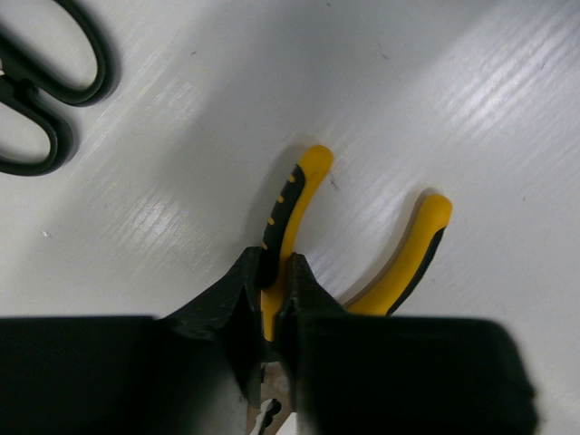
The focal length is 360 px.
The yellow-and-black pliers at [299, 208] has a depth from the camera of 0.140 m.
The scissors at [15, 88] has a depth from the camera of 0.115 m.
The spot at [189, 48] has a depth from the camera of 0.121 m.
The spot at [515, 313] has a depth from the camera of 0.176 m.
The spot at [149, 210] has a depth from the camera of 0.139 m.
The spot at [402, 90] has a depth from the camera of 0.134 m.
